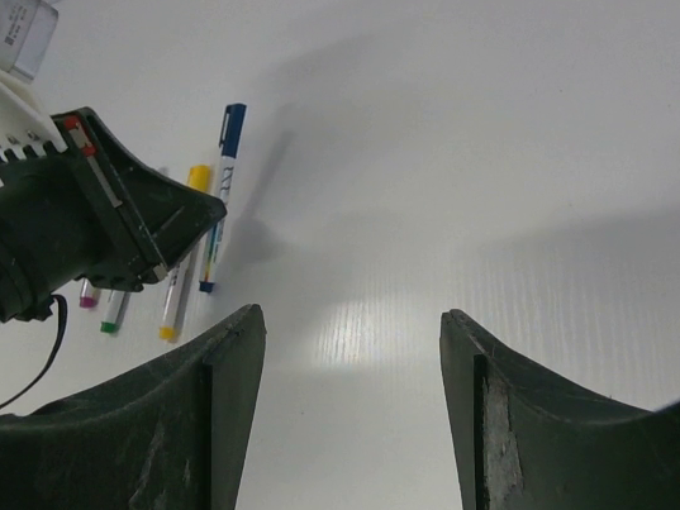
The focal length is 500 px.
**Tell me the distance from the viewpoint to the blue pen @ [220, 192]. Tell me briefly.**
I'd estimate 36.7 centimeters.

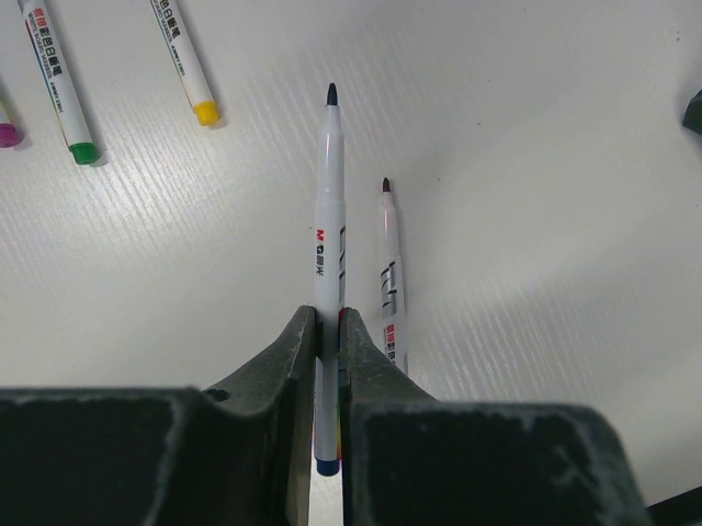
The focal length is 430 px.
**Tell me the distance from the viewpoint to the bare red-tipped pen @ [389, 274]. Tell me briefly.**
I'd estimate 20.2 centimeters.

